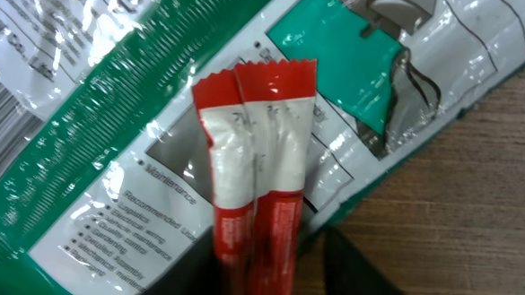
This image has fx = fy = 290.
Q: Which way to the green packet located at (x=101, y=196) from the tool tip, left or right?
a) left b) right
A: a) left
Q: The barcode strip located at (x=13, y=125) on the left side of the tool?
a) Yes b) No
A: a) Yes
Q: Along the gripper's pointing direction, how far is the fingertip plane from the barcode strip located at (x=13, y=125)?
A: 0.7 centimeters
